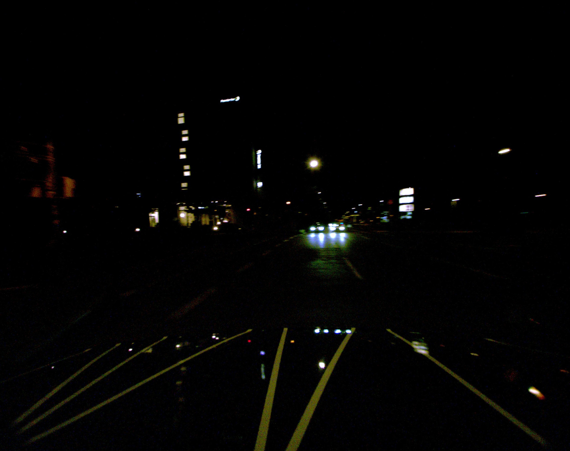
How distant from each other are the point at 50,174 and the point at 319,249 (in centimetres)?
1064

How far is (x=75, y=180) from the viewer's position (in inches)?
974

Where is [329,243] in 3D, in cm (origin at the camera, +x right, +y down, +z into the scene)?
(318, 113, 1457)

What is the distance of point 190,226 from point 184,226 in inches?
201

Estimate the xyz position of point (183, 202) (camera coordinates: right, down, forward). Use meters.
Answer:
(-15.47, -3.84, 30.09)

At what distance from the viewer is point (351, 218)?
5666 cm

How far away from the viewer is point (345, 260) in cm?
816

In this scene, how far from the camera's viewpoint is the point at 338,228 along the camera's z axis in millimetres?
31756

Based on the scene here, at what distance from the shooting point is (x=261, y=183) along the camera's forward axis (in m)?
32.6

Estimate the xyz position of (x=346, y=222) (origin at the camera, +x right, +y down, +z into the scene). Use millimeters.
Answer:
(22444, -2025, 74151)

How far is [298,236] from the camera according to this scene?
23053 mm

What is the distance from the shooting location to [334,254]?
992 centimetres

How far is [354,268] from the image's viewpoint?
6.84 meters

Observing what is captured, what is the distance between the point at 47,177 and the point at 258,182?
28965 mm

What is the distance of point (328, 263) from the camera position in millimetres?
7770
